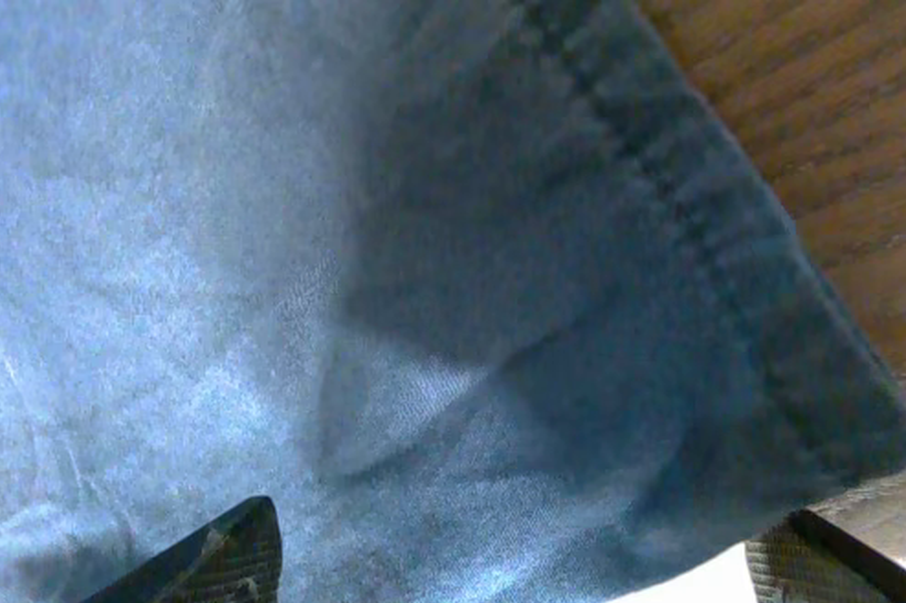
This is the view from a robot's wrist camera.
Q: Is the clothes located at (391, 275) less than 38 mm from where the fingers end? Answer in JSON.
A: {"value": false}
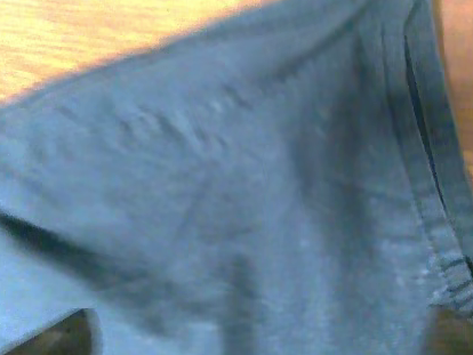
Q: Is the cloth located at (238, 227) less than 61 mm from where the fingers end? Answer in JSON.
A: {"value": false}
